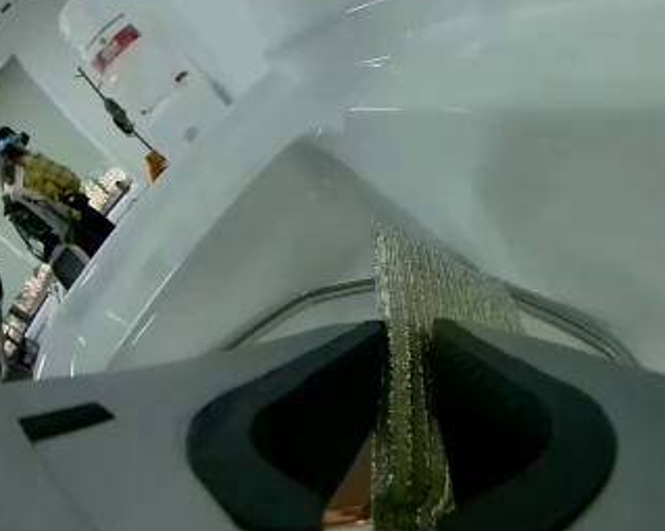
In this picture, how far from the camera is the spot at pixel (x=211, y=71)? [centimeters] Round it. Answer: 91 cm
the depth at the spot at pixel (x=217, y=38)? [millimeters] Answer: 597 mm
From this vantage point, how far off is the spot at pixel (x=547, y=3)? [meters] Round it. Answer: 0.10 m
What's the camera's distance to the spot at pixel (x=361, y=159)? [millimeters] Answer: 223 mm
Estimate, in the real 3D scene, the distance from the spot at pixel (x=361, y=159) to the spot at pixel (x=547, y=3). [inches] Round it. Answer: 6 in
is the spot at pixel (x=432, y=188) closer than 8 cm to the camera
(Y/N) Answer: N
